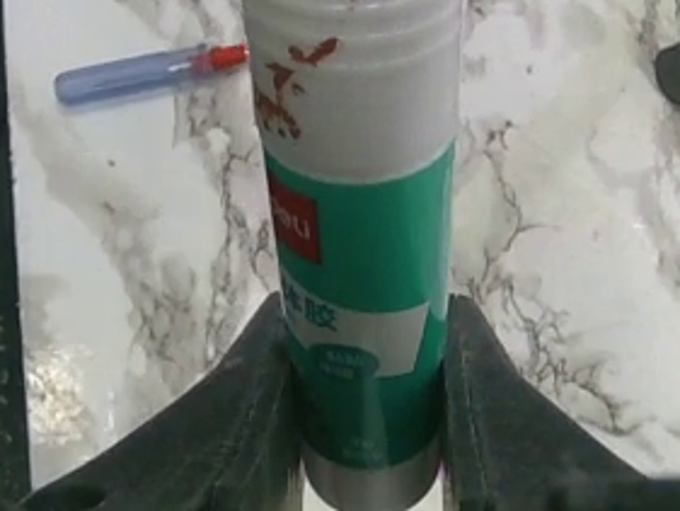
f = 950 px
Query: Which is farther from the spot the photo was taken from, the point at (x=417, y=163) or the point at (x=61, y=306)?
Result: The point at (x=61, y=306)
Query: What depth would a depth sensor at the camera report for the point at (x=545, y=439)? I need it in centimetres. A rough figure will do.
Result: About 9 cm
Query: Compute the depth of the point at (x=158, y=349) in camera coordinates. I need it in centimetres. A rough figure will do.
Result: About 39 cm
Query: Straight-line distance, the point at (x=78, y=136) to the point at (x=417, y=163)? I need it in centimetres. A rough figure will do.
Result: About 37 cm
Query: Is the point at (x=664, y=289) at less than 80 cm from the camera? (Y/N)
Result: Y
Query: Check whether the distance from the camera to the point at (x=78, y=136) is below 20 cm. (Y/N)
Result: N
Query: Report the depth value at the point at (x=139, y=112). I need it in centimetres. A rough figure will do.
Result: About 43 cm
